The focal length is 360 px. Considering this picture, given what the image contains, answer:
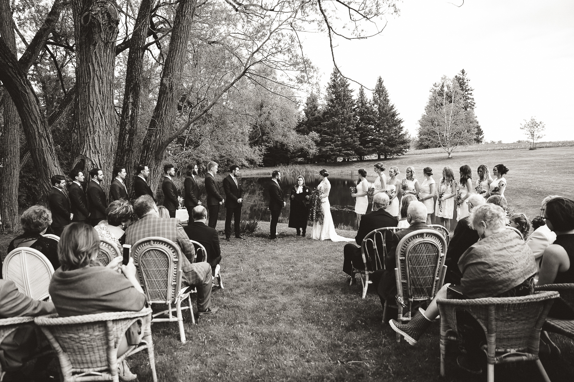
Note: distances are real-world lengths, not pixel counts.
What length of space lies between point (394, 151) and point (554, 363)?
50.2 meters

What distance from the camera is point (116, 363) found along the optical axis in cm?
239

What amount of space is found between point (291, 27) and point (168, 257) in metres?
6.73

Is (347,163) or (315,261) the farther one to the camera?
(347,163)

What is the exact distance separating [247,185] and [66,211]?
24524 mm

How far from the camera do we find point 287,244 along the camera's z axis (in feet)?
30.3

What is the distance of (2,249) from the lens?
854 centimetres

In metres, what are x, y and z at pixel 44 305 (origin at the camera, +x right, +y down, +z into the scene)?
(-1.69, 0.80, 2.51)

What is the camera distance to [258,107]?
29688mm

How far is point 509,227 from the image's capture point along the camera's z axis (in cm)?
341

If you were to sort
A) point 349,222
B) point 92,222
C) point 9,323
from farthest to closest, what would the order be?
1. point 349,222
2. point 92,222
3. point 9,323

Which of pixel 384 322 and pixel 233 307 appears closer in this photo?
pixel 384 322

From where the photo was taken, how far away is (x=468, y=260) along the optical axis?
110 inches

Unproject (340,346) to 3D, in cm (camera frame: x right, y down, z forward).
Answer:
(53, 154, 354)

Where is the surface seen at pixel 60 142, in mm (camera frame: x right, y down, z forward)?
(-12661, -2738, 20104)

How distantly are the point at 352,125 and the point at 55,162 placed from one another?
45.8 m

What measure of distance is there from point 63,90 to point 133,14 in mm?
3835

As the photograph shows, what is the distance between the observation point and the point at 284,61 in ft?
29.1

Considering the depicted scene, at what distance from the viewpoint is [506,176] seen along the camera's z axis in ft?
90.5

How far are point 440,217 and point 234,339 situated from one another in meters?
6.26

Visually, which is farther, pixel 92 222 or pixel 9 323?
pixel 92 222

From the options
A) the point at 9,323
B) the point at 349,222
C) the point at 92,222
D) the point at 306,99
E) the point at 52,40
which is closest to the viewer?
the point at 9,323

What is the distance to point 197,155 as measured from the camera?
76.1 feet
